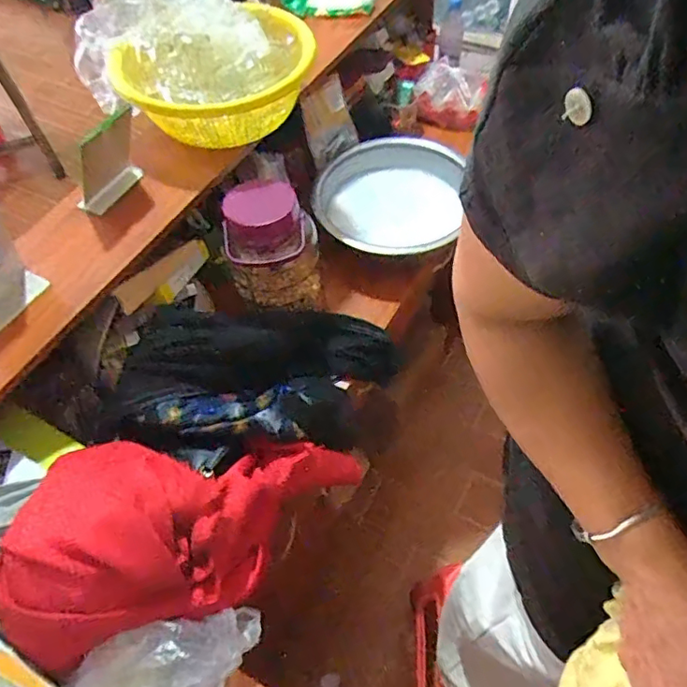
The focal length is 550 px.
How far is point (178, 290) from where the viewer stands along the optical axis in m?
1.020

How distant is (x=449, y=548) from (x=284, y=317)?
939 mm

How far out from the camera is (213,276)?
106.8cm

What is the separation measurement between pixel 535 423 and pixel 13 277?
838mm

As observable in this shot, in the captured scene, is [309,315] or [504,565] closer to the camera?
[504,565]

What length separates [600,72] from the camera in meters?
0.167

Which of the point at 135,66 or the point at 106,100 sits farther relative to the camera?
the point at 106,100

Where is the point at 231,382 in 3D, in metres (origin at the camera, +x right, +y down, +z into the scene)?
(-0.196, 0.068, 0.975)

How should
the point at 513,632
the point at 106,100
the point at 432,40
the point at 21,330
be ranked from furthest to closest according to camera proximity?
the point at 432,40 > the point at 106,100 > the point at 21,330 > the point at 513,632

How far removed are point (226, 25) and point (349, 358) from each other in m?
0.629

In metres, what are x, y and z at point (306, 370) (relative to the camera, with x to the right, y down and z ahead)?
(-0.071, 0.051, 1.063)

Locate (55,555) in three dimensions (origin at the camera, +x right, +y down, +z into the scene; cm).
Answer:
(-33.1, 24.4, 64.4)

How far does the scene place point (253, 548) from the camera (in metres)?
0.825

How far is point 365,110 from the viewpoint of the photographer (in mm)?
1308

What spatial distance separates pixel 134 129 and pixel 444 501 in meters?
1.227

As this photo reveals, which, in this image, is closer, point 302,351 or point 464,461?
point 302,351

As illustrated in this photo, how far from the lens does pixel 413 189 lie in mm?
1282

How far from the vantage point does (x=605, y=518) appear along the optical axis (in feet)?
1.103

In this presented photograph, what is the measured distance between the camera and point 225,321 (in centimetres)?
101.6

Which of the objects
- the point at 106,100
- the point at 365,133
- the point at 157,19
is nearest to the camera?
the point at 157,19

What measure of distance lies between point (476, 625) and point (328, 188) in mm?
936

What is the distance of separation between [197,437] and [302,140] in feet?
2.223

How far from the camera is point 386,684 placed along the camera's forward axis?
1.413 meters
